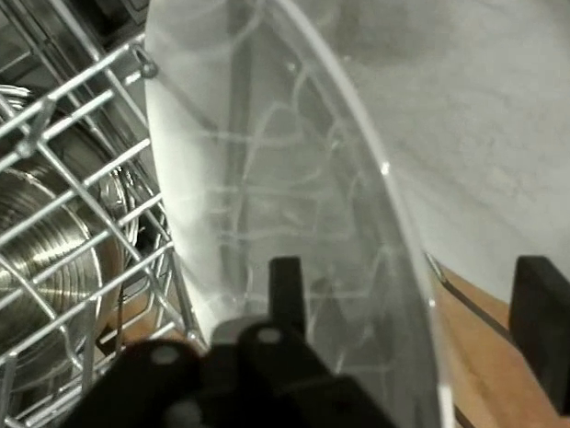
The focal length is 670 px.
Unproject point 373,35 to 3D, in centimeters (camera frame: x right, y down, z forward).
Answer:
(2.9, -5.8, 22.0)

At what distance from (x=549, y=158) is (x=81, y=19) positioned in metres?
0.55

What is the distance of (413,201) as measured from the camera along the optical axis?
11.16 inches

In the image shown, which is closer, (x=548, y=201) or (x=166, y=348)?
(x=166, y=348)

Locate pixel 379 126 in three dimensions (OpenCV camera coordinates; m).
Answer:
(0.036, -0.033, 0.258)

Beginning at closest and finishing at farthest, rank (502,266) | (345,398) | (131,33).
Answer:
(345,398), (502,266), (131,33)

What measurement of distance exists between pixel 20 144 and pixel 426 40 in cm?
17.2

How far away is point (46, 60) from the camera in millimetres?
619

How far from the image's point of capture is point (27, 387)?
52.2cm

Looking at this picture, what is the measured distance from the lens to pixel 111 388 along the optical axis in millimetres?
107

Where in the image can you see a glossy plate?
(288,157)

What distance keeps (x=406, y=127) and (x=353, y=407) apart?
0.546ft

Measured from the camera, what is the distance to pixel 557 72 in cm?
17.0

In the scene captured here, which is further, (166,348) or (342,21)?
(342,21)

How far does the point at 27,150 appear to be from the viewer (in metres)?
0.28

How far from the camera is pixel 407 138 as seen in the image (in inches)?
9.96

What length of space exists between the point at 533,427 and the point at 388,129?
3.829 feet

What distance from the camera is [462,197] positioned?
254 millimetres
